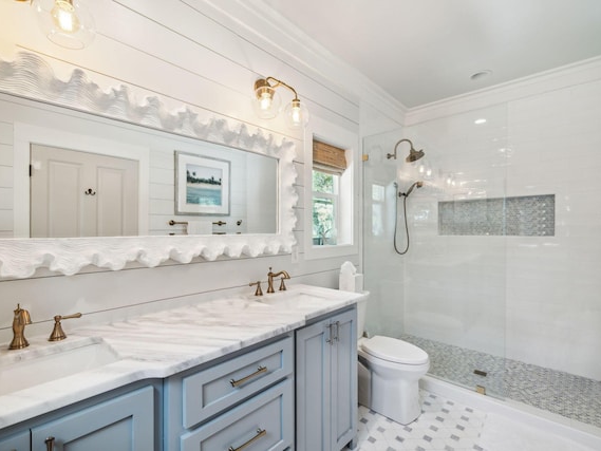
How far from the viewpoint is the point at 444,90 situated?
9.40 ft

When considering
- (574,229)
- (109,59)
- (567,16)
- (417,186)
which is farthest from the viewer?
(417,186)

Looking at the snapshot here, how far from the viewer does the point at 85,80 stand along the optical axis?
111 centimetres

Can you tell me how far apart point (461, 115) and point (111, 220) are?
2.96 m

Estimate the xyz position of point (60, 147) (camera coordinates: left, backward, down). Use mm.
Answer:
(888, -1098, -289)

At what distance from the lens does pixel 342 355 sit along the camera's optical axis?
1.60 meters

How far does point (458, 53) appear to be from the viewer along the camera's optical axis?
7.44ft

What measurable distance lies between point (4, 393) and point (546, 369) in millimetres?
3453

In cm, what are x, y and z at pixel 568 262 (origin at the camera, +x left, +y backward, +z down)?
(-222, -246, 31)

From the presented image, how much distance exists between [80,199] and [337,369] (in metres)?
1.40

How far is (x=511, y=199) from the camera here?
108 inches

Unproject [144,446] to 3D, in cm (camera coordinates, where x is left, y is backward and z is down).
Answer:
(44, -83, 62)

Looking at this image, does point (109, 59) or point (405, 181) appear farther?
point (405, 181)

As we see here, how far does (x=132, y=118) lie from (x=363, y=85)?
2060 mm

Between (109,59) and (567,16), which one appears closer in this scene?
(109,59)

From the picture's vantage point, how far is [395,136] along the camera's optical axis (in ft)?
9.63

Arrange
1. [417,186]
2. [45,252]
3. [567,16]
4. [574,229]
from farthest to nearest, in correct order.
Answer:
[417,186] > [574,229] > [567,16] > [45,252]

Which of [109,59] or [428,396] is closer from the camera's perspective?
[109,59]

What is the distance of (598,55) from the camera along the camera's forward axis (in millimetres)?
2292

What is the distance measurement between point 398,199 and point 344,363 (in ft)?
6.31

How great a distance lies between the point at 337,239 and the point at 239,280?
3.51 feet

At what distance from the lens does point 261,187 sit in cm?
181

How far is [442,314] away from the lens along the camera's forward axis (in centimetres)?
291
